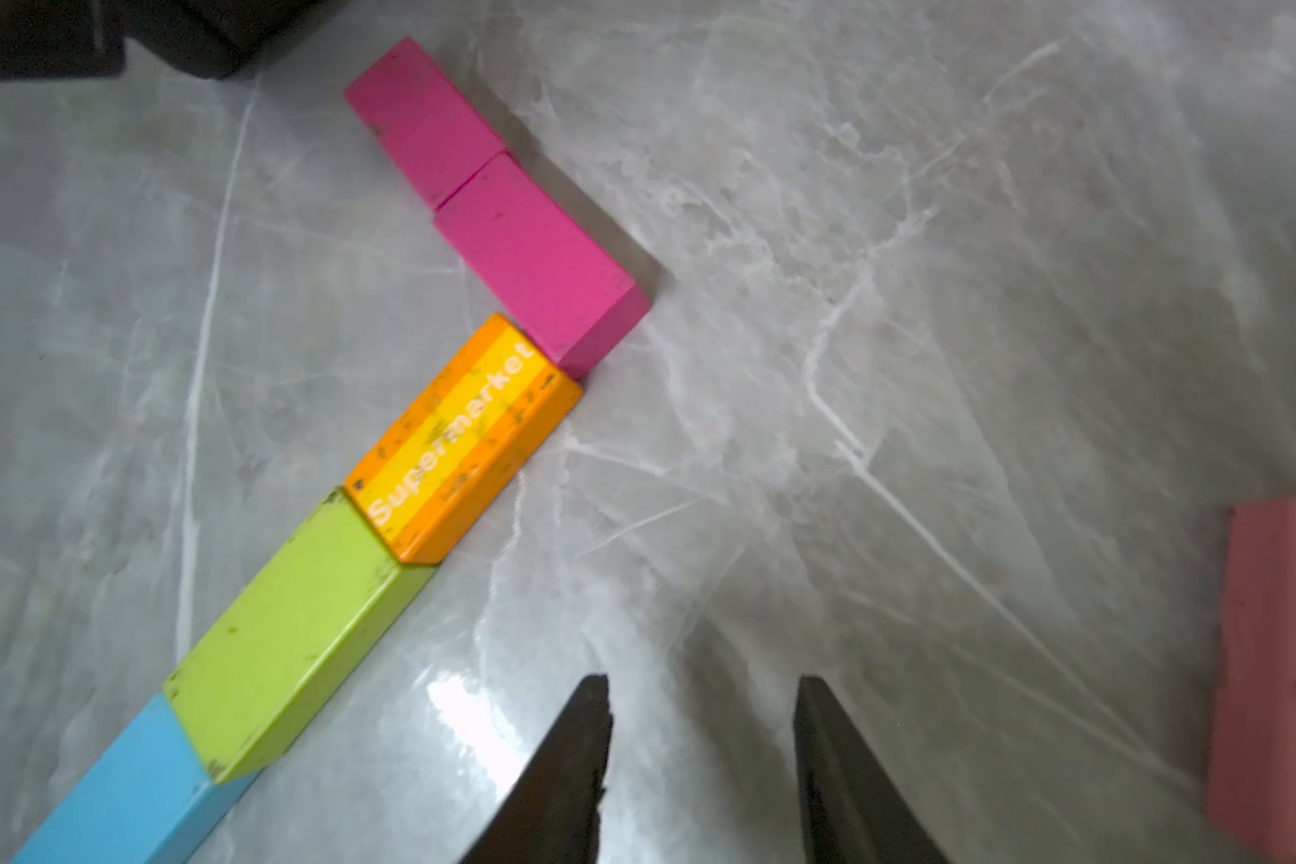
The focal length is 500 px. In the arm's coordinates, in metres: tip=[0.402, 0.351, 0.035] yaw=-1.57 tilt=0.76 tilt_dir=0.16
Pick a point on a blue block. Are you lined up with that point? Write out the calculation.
Blue block: pixel (114, 791)
Where the gripper would land, going straight down: (717, 682)
Gap right in the image ≈ -0.143 m
Gap up in the image ≈ -0.026 m
Image right, in the arm's axes = (cos(yaw), sin(yaw)) = (cos(-1.57), sin(-1.57)) = (0.001, -1.000)
Image up, in the arm's axes = (-sin(yaw), cos(yaw)) = (1.000, 0.001)
Move = gap right × image right + gap up × image up = -0.143 × (0.001, -1.000) + (-0.026) × (1.000, 0.001) = (-0.026, 0.143) m
New position = tip + move = (0.402, 0.351) + (-0.026, 0.143) = (0.376, 0.494) m
Length of the move = √((-0.026)² + 0.143²) = 0.145 m
Lined up (within 0.02 m)? 0.145 ≥ 0.02, so no
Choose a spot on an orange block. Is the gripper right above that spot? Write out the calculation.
Orange block: pixel (458, 440)
Where the gripper would land, going straight down: (717, 682)
Gap right in the image ≈ -0.064 m
Gap up in the image ≈ 0.052 m
Image right, in the arm's axes = (cos(yaw), sin(yaw)) = (cos(-1.57), sin(-1.57)) = (0.001, -1.000)
Image up, in the arm's axes = (-sin(yaw), cos(yaw)) = (1.000, 0.001)
Move = gap right × image right + gap up × image up = -0.064 × (0.001, -1.000) + 0.052 × (1.000, 0.001) = (0.052, 0.064) m
New position = tip + move = (0.402, 0.351) + (0.052, 0.064) = (0.454, 0.415) m
Length of the move = √(0.052² + 0.064²) = 0.082 m
Lined up (within 0.02 m)? 0.082 ≥ 0.02, so no
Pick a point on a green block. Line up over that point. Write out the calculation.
Green block: pixel (298, 631)
Where the gripper would land, going straight down: (717, 682)
Gap right in the image ≈ -0.100 m
Gap up in the image ≈ 0.009 m
Image right, in the arm's axes = (cos(yaw), sin(yaw)) = (cos(-1.57), sin(-1.57)) = (0.001, -1.000)
Image up, in the arm's axes = (-sin(yaw), cos(yaw)) = (1.000, 0.001)
Move = gap right × image right + gap up × image up = -0.100 × (0.001, -1.000) + 0.009 × (1.000, 0.001) = (0.009, 0.100) m
New position = tip + move = (0.402, 0.351) + (0.009, 0.100) = (0.411, 0.451) m
Length of the move = √(0.009² + 0.100²) = 0.100 m
Already lined up (within 0.02 m)? 0.100 ≥ 0.02, so no
